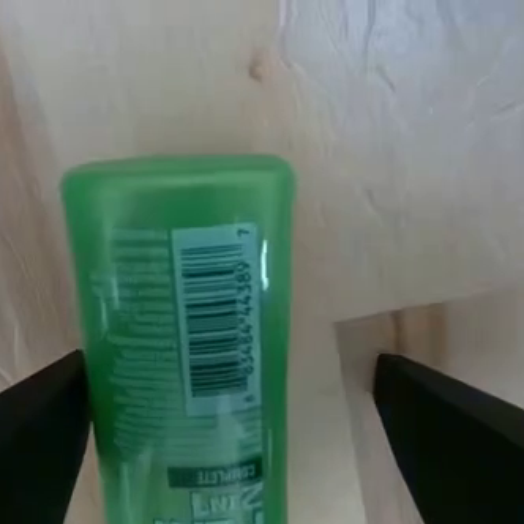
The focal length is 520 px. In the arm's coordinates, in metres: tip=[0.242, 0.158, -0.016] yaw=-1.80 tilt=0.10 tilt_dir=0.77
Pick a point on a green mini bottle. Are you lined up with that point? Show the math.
Green mini bottle: at (182, 348)
Going straight down, the gripper lands at: (239, 373)
Offset right in the image ≈ -0.010 m
Offset up in the image ≈ 0.016 m
Image right, in the arm's axes = (cos(yaw), sin(yaw)) = (cos(-1.80), sin(-1.80)) = (-0.227, -0.974)
Image up, in the arm's axes = (-sin(yaw), cos(yaw)) = (0.974, -0.227)
Move = offset right × image right + offset up × image up = -0.010 × (-0.227, -0.974) + 0.016 × (0.974, -0.227) = (0.018, 0.006) m
Target = tip + move = (0.242, 0.158) + (0.018, 0.006) = (0.260, 0.164) m
Distance to move = √(0.018² + 0.006²) = 0.019 m
Lined up (within 0.02 m)? 0.019 < 0.02, so yes
